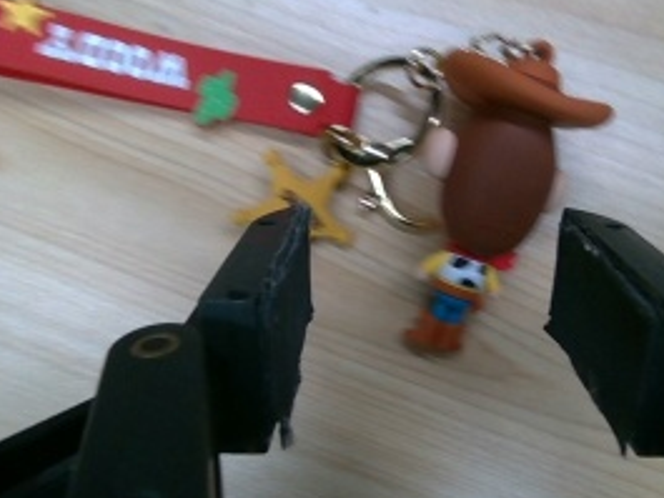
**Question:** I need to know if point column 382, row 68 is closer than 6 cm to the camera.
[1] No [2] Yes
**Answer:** [1] No

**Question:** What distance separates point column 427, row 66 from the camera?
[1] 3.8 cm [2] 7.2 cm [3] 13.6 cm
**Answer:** [3] 13.6 cm

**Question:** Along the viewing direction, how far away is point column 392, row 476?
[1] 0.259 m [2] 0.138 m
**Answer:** [2] 0.138 m

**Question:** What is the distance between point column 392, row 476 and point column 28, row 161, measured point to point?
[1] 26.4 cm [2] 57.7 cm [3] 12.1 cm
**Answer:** [3] 12.1 cm

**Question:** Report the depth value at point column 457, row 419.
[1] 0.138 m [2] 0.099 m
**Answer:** [1] 0.138 m

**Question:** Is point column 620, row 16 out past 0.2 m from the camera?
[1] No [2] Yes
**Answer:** [1] No

